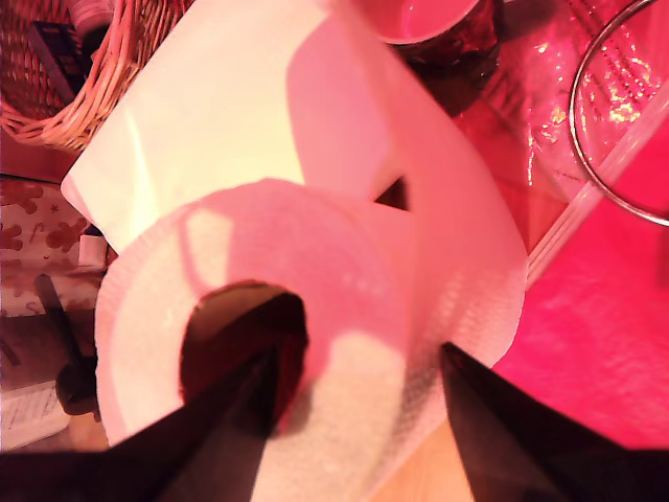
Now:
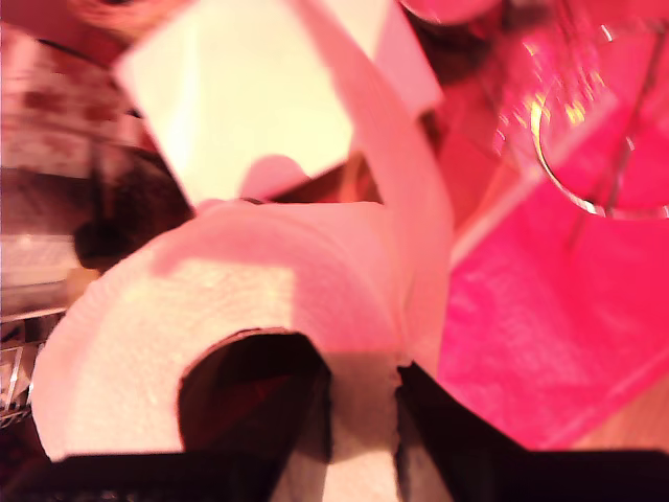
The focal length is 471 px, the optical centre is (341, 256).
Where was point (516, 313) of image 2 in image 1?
[611, 385]
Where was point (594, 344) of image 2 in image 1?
out of view
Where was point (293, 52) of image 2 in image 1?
[250, 123]
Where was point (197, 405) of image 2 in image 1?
moved
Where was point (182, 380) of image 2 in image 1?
moved
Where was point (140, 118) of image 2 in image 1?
[102, 236]
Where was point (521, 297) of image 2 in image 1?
[611, 364]
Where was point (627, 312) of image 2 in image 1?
out of view
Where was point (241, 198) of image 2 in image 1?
hidden
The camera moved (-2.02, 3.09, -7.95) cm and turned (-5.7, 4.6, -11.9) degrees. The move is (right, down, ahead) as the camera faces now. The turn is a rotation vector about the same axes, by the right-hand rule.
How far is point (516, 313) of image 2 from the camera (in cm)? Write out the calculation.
Match in image 1: (611, 385)
Lens distortion: small
Corrected for the turn = (611, 385) rotated by (5.7, -4.6, 11.9) degrees = (532, 377)
Shift in y = 377 - 313 = 64 px
Pixels from centre = 377 - 256 = 121 px
Depth = (focal length · move down - pixels from centre · move ahead) / shift = (471 · 3.09 - 121 · (-7.95)) / 64 = (1455.39 - (-961.95)) / 64 = 2417.34 / 64 = 37.8 cm
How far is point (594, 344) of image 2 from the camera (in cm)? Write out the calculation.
Match in image 1: out of view, so can't triangulate
Estimated depth ≈ 35.7 cm
